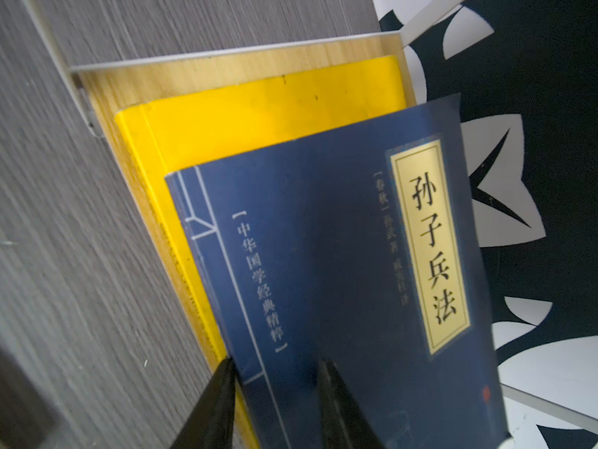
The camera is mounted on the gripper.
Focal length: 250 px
Figure out whether the surface at (489, 68) or the surface at (34, 55) is nearer the camera.
1. the surface at (489, 68) 2. the surface at (34, 55)
=> 2. the surface at (34, 55)
What's the depth to the surface at (257, 126)?
1. 438 millimeters 2. 103 millimeters 3. 901 millimeters 4. 213 millimeters
=> 2. 103 millimeters
Is the distance from the camera to the surface at (355, 71) greater than the distance to the surface at (295, 281)?
1. Yes 2. No
=> 1. Yes
distance from the surface at (51, 67) to the surface at (78, 338)?
1. 117 millimeters 2. 193 millimeters 3. 71 millimeters
=> 1. 117 millimeters
What depth does the camera see the surface at (78, 338) at?
1. 26 millimeters 2. 42 millimeters 3. 67 millimeters 4. 108 millimeters
=> 4. 108 millimeters
